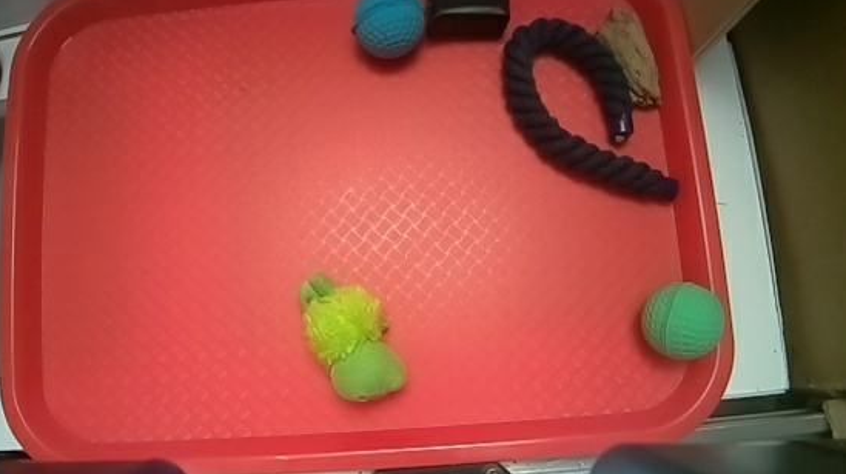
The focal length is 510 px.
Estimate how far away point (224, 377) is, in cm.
29.4
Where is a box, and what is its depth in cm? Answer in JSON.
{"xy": [466, 0], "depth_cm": 29.4}
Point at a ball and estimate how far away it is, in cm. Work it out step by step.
Location: (390, 19)
Edges: (355, 20), (424, 20)
Size in the image = 424 - 355 = 69 px
Physical size: about 4.1 cm
Distance from the camera = focal length * physical size / size in the image = 510 * 4.1 / 69 = 30.3 cm
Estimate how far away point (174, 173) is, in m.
0.307
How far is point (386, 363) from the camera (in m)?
0.271
